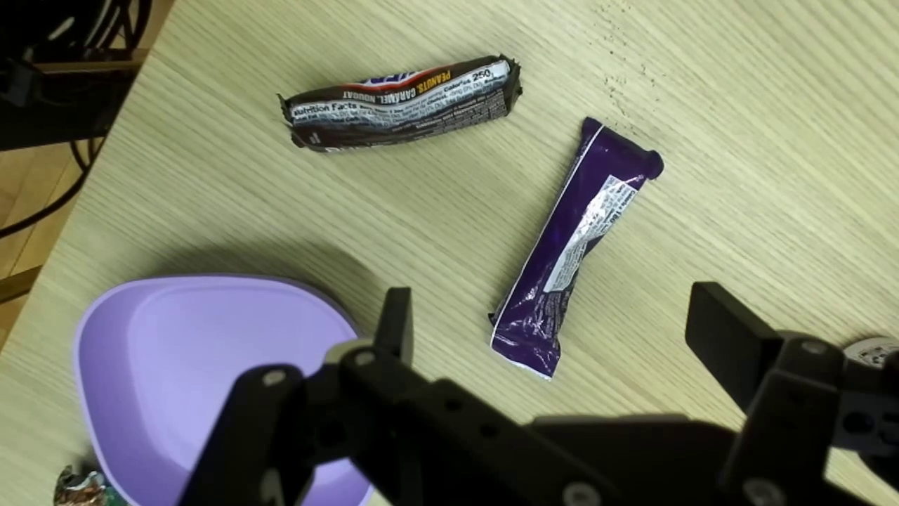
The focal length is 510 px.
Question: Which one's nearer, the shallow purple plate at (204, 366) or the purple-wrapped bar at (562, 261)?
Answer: The purple-wrapped bar, by the look of it.

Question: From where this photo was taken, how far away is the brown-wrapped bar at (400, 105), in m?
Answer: That's 0.266 m.

